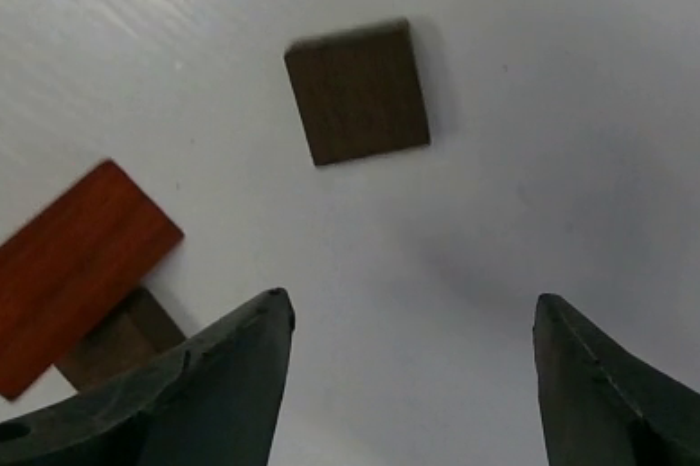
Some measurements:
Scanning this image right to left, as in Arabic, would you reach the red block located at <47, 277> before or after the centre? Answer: After
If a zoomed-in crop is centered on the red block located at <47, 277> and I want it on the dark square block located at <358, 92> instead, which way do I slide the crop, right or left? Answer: Right
